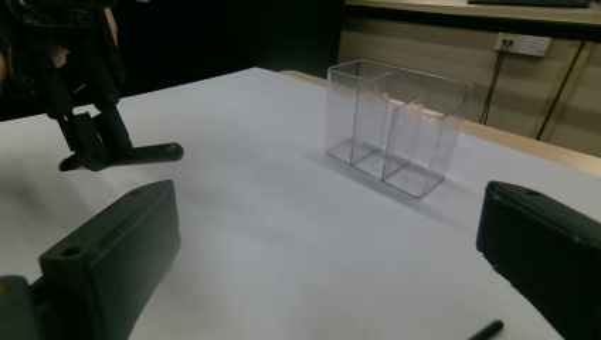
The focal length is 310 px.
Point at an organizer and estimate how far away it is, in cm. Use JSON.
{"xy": [394, 105], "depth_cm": 27.4}
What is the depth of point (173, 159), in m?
0.188
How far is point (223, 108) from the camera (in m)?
0.492
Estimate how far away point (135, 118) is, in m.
0.459
